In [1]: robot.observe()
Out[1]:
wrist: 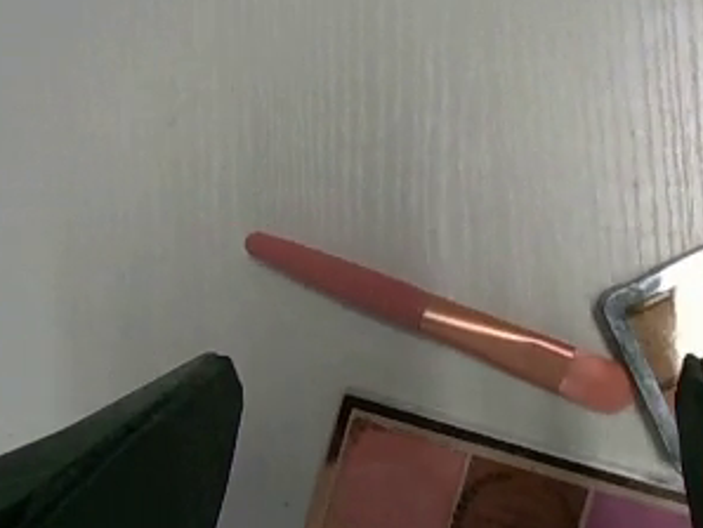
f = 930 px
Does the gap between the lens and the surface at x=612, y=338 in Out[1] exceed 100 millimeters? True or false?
true
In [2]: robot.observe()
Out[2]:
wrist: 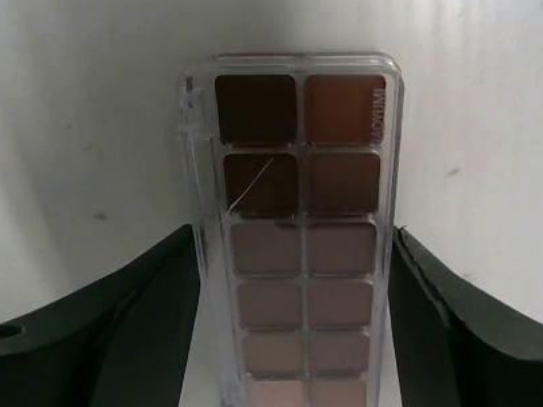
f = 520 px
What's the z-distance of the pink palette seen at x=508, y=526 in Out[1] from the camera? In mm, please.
235
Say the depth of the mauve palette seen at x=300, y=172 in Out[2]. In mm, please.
135
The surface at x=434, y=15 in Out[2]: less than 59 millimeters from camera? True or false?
false
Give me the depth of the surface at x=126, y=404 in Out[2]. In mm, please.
91
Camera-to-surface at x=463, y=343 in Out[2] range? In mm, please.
73
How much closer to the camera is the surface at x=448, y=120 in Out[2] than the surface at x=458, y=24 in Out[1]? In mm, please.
107
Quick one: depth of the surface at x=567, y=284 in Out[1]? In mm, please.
236
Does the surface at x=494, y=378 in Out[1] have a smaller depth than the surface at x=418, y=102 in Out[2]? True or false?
false
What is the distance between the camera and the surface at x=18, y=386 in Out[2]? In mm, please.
59
